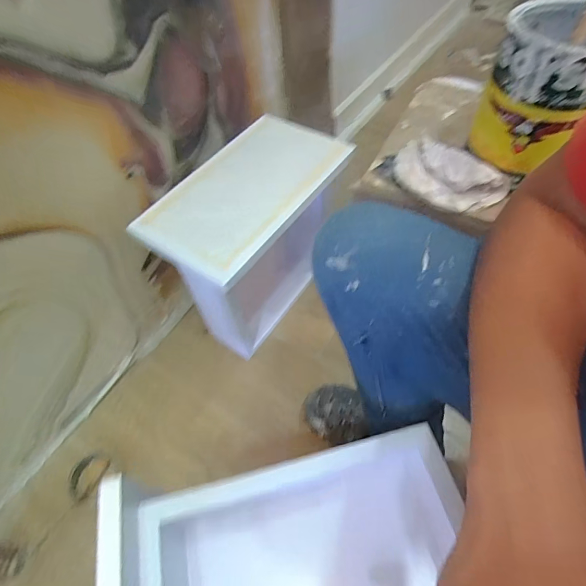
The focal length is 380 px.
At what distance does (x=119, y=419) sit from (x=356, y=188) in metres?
0.64

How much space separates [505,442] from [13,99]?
0.60 m

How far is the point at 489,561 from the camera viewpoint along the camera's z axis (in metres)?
0.18

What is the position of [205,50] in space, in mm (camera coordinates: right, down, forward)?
(-145, -400, 628)

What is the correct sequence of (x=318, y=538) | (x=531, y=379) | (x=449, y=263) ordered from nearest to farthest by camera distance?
1. (x=531, y=379)
2. (x=449, y=263)
3. (x=318, y=538)

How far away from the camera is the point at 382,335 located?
35.0 centimetres

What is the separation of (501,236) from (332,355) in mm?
543

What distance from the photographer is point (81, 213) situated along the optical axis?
564 millimetres

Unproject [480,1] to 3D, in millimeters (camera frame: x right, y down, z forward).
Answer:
(823, -1273, 1671)

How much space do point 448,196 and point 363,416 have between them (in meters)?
0.39

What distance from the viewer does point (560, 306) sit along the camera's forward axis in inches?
10.08

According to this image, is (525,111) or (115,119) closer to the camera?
(525,111)

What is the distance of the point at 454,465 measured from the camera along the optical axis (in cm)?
67.0

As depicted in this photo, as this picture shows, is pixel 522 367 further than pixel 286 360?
No

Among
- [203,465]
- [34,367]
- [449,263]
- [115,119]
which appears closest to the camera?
[449,263]

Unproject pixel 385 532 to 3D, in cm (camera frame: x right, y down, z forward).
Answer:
(10.9, 28.5, 44.3)

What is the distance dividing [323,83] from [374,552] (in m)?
1.11

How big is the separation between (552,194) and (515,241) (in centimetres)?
4.4

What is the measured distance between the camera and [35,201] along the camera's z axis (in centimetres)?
52.3

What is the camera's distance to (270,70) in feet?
2.58

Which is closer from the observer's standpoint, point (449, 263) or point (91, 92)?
point (449, 263)

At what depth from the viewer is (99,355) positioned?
0.73 m

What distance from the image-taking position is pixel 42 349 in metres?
0.63
